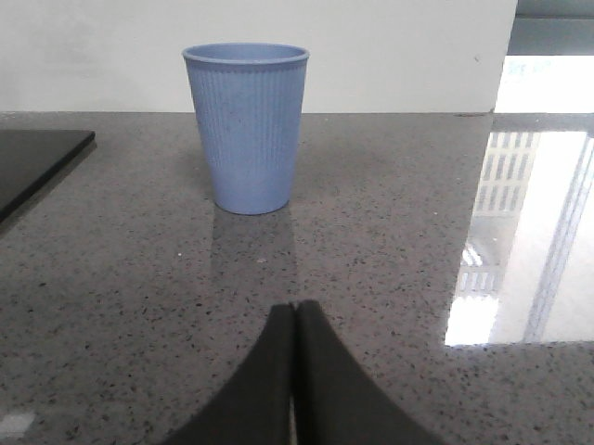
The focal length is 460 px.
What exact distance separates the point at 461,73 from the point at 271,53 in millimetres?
327

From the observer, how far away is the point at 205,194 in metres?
0.356

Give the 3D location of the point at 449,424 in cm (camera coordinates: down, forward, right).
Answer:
(8.2, 17.8, 6.0)

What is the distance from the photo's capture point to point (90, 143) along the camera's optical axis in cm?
45.5

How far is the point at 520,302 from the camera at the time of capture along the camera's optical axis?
0.247 m

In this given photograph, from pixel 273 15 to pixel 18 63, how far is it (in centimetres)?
29.9

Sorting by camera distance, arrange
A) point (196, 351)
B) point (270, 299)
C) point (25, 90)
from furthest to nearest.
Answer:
point (25, 90) → point (270, 299) → point (196, 351)

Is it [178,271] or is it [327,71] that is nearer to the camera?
[178,271]

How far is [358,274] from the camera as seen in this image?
26.3cm

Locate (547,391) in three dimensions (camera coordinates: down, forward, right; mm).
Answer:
(75, 193, 106)

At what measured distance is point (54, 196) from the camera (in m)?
0.349

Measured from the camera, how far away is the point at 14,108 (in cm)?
55.5

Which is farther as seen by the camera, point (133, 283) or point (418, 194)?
point (418, 194)

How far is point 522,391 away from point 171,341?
154mm

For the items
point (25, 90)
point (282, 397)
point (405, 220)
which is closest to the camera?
point (282, 397)

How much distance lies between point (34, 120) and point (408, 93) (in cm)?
44.0

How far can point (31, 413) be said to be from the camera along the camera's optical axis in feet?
0.583

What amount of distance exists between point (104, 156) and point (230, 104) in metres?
0.206

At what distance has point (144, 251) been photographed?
0.920 feet

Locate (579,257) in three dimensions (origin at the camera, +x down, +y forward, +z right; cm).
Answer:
(2.9, 29.1, 18.0)

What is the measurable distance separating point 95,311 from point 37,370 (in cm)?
4.0

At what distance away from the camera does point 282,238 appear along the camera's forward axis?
0.297 m
